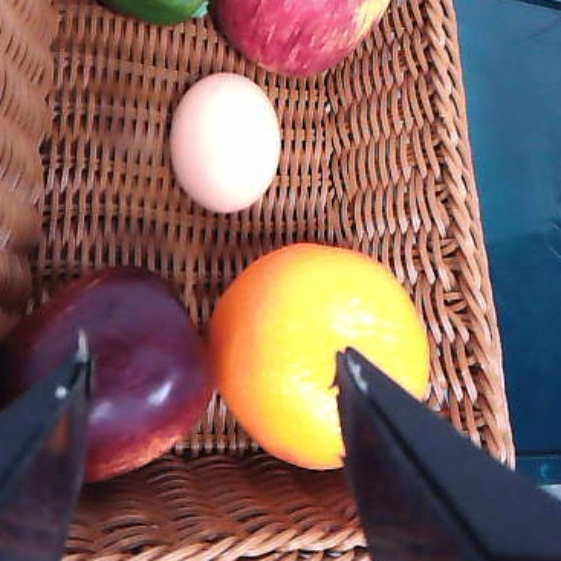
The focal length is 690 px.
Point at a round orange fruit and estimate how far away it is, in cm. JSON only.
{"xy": [312, 300], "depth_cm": 23.2}
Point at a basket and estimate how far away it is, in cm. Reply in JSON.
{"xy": [54, 185], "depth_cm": 27.3}
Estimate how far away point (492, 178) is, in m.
0.363
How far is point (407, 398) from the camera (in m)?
0.106
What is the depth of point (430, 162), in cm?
28.5
